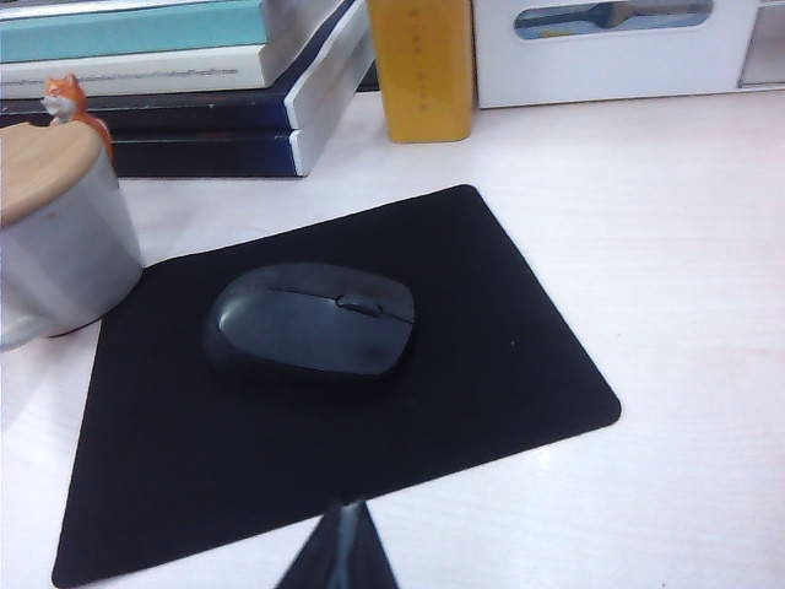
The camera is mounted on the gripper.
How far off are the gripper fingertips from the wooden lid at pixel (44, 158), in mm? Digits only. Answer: 255
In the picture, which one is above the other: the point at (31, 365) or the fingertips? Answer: the point at (31, 365)
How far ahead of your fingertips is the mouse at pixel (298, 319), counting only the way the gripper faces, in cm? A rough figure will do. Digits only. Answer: 13
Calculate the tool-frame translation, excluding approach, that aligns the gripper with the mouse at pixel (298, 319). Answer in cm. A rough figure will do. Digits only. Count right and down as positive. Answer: (-4, 5)
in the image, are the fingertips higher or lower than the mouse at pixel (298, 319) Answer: lower
